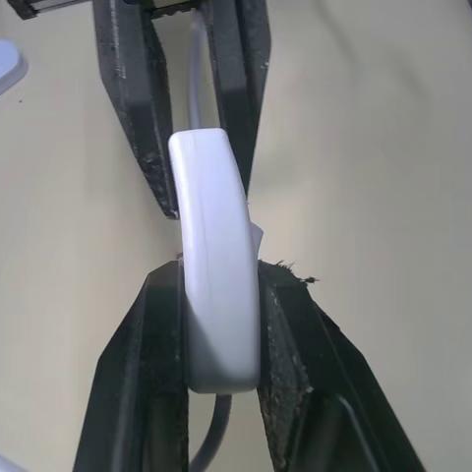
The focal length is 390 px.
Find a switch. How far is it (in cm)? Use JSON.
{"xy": [213, 284], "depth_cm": 7.3}
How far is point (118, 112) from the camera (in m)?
0.104
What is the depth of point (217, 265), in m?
0.074
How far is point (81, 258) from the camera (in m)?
0.200
